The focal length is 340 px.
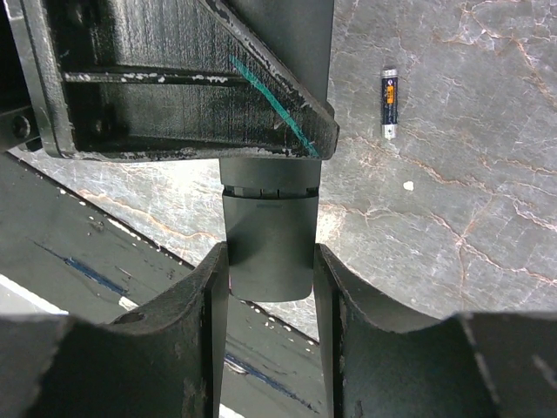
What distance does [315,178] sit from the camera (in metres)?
0.14

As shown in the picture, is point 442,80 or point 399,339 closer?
point 399,339

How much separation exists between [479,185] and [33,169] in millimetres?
345

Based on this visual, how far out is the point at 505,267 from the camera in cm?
24.5

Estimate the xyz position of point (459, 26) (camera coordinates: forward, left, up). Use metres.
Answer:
(0.202, -0.110, 0.110)

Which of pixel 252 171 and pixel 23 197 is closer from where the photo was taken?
pixel 252 171

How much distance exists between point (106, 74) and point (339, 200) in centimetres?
18.5

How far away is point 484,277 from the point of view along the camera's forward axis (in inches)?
9.82

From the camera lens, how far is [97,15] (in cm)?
9.3

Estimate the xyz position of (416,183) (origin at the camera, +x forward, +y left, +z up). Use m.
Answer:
(0.236, -0.097, 0.018)

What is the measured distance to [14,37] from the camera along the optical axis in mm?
83

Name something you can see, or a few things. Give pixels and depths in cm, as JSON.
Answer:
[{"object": "grey table", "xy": [390, 104], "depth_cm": 21.3}]

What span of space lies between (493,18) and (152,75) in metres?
0.21

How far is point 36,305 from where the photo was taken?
325 mm

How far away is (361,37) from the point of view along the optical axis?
212 mm

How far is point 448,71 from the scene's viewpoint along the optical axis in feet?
0.69

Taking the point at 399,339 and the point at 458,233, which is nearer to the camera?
the point at 399,339

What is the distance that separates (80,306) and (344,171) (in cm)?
27.0
